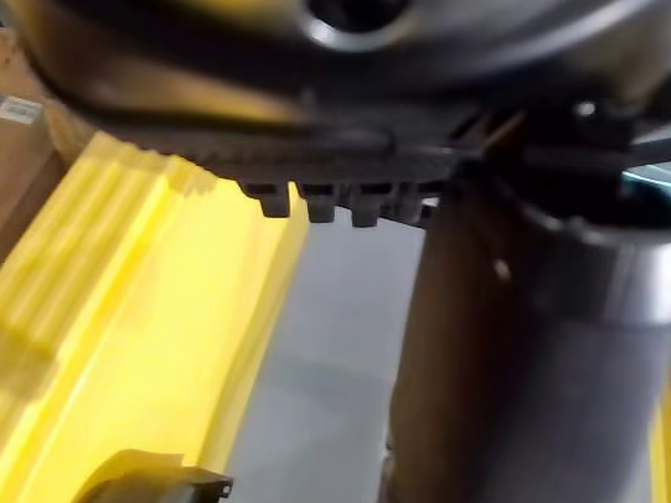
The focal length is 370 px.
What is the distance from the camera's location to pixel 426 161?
61mm

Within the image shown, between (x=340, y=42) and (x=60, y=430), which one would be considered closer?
(x=340, y=42)

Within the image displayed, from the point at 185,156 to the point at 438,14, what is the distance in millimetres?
43

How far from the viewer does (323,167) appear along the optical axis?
0.067 metres

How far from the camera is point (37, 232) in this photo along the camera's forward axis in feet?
0.545

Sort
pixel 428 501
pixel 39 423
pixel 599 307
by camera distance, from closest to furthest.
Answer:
pixel 599 307 < pixel 428 501 < pixel 39 423

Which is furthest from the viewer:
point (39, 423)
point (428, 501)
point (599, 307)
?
point (39, 423)

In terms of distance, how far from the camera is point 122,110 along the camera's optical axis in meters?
0.051

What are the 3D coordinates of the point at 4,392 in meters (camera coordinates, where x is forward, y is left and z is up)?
(0.141, 0.127, -0.054)

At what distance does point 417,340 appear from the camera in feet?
0.218

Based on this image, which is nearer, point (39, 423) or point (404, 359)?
point (404, 359)

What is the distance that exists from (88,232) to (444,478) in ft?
0.561

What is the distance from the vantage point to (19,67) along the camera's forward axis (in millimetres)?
429

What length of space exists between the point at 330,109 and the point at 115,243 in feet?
0.492

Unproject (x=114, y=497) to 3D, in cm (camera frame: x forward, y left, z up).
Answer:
(19.6, 11.8, -13.2)

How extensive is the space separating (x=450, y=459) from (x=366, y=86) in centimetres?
5.7

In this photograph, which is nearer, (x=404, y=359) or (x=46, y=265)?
(x=404, y=359)

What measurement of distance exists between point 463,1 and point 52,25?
1.88 inches

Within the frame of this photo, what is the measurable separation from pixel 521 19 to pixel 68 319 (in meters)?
0.178

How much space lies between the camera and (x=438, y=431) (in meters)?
0.061

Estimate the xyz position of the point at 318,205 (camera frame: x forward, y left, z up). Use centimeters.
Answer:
(10.6, 0.5, 1.3)

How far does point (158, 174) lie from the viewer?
0.176m

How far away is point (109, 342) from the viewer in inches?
6.60
